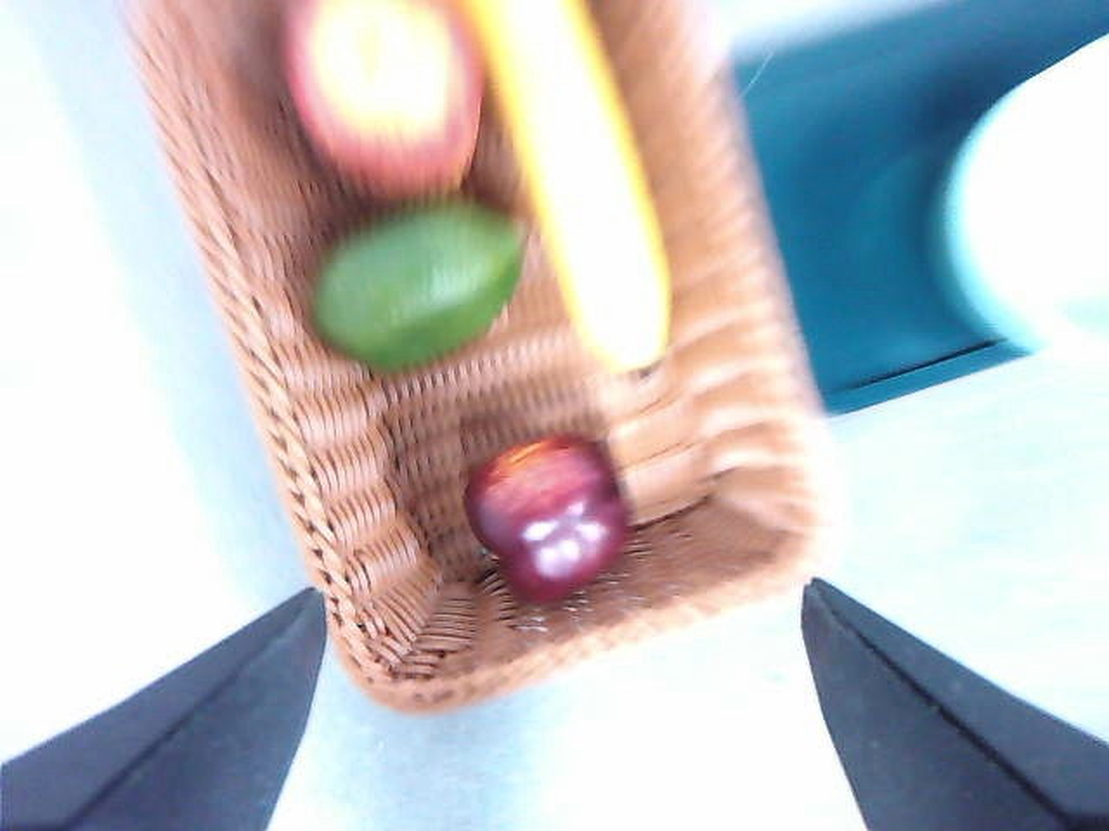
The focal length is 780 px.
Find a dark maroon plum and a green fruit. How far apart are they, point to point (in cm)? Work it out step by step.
Dark maroon plum: at (544, 506), depth: about 29.7 cm
Green fruit: at (418, 284), depth: about 29.1 cm
Gap in the image plane: about 9.5 cm
Depth gap = 29.7 - 29.1 = 0.6 cm
Distance = sqrt(gap in the image plane^2 + depth gap^2) = sqrt(9.5^2 + 0.6^2) = 9.5 cm
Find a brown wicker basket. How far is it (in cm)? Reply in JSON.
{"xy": [706, 433], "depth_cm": 33.9}
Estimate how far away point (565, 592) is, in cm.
31.6
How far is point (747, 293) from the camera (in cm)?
29.2
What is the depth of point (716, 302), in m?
0.308
